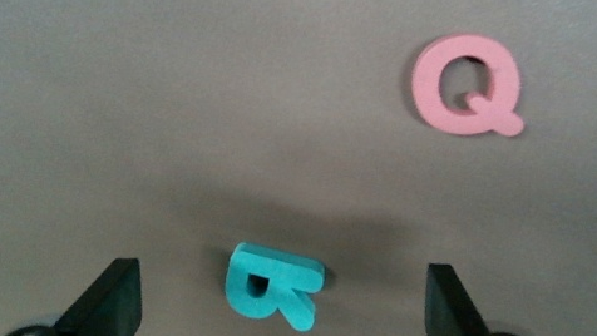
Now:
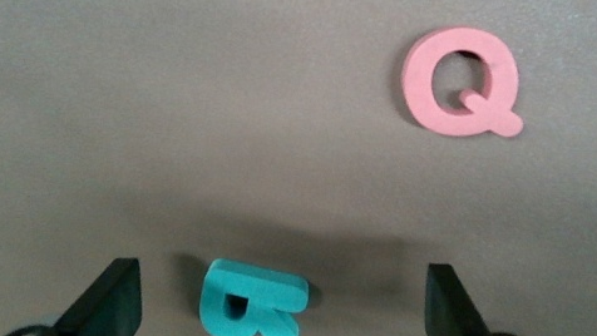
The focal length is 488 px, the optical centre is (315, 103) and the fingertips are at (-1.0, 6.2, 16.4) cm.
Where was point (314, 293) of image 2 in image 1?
[329, 275]
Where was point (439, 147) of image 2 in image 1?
[446, 144]
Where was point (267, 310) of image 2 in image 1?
[286, 289]
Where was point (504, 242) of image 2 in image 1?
[507, 233]
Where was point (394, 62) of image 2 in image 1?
[404, 65]
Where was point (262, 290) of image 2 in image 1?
[282, 271]
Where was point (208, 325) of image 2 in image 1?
[233, 301]
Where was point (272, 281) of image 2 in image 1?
[291, 263]
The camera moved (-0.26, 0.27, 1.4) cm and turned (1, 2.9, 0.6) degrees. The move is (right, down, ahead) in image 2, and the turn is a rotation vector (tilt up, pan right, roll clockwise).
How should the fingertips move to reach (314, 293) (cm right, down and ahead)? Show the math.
Same point in image 1: (329, 275)
Lens distortion: small
With the camera's turn undone = (329, 275) rotated by (-1, -2.9, -0.6) degrees = (306, 285)
Shift in x = 306 - 314 = -8 px, too small to triangulate
Estimated depth ≈ 16.2 cm
Right of the camera = (x - centre x) × depth / focal length = (314 - 315) × 16.2 / 488 = 0.0 cm
Down from the camera = (y - centre y) × depth / focal length = (293 - 103) × 16.2 / 488 = 6.3 cm
Offset = (right, down, depth) - fingertips = (0.0, 6.3, 16.2) - (-1.0, 6.2, 16.4) = (1.0, 0.1, -0.2) cm
Would closing now pinch that exact spot? yes
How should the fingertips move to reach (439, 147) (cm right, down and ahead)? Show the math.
Same point in image 1: (446, 144)
Lens distortion: small
With the camera's turn undone = (446, 144) rotated by (-1, -2.9, -0.6) degrees = (420, 151)
Shift in x = 420 - 439 = -19 px
Pixels from centre = 420 - 315 = 105 px
Depth = (focal length × move right - pixels from centre × move ahead) / shift = (488 × (-0.26) - 105 × 1.4) / (-19) = (-126.88 - 147) / (-19) = -273.88 / (-19) = 14.4 cm
Right of the camera = (x - centre x) × depth / focal length = (439 - 315) × 14.4 / 488 = 3.7 cm
Down from the camera = (y - centre y) × depth / focal length = (147 - 103) × 14.4 / 488 = 1.3 cm
Offset = (right, down, depth) - fingertips = (3.7, 1.3, 14.4) - (-1.0, 6.2, 16.4) = (4.7, -4.9, -2.0) cm
Would closing now pinch that exact spot? no
